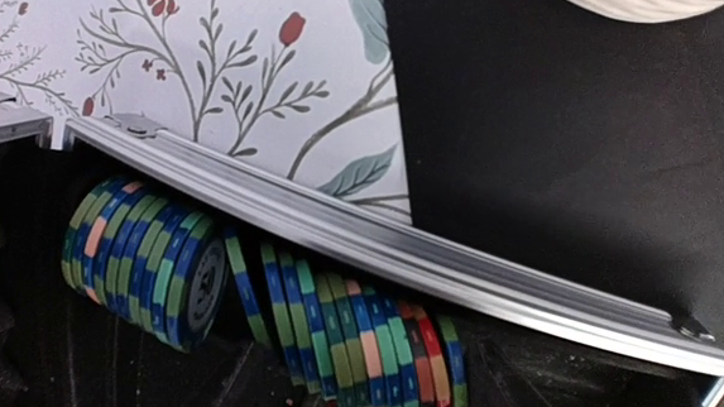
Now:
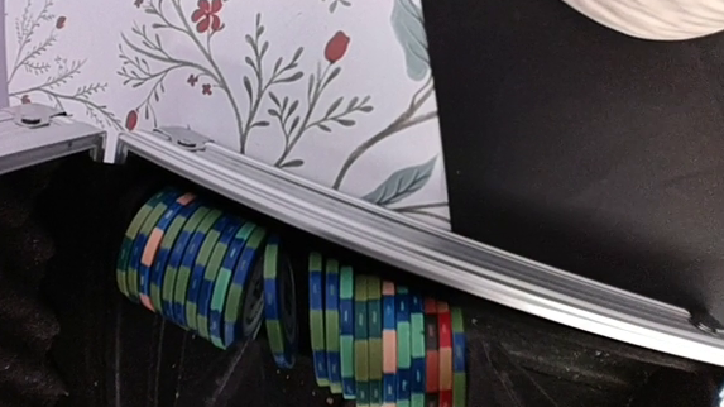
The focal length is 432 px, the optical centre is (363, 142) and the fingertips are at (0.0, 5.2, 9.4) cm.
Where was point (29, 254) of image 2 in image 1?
out of view
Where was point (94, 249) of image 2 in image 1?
[43, 240]
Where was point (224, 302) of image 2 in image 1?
[166, 295]
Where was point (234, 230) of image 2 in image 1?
[179, 220]
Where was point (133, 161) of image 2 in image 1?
[80, 148]
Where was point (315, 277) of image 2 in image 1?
[271, 270]
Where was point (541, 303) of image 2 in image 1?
[520, 311]
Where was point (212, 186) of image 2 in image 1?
[163, 177]
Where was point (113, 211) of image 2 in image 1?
[61, 201]
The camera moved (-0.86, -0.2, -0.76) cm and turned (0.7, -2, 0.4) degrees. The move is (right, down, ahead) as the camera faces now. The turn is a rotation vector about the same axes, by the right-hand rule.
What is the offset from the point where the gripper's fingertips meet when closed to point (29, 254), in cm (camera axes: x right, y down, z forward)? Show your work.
Same point in image 1: out of view, so can't triangulate
Depth ≈ 10.0 cm
Right of the camera ≈ -10.0 cm
Down from the camera ≈ 3.4 cm
From the fingertips = (right, down, depth) - fingertips = (-10.0, 3.4, 10.0) - (0.0, 5.2, 9.4) = (-10.0, -1.8, 0.6) cm
Between the fingers? no
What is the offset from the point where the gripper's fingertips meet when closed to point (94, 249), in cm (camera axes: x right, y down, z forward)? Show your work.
Same point in image 1: (43, 240)
Lens distortion: too large to triangulate
Depth ≈ 11.0 cm
Right of the camera ≈ -8.1 cm
Down from the camera ≈ 3.2 cm
From the fingertips = (right, down, depth) - fingertips = (-8.1, 3.2, 11.0) - (0.0, 5.2, 9.4) = (-8.1, -2.0, 1.6) cm
Between the fingers? no
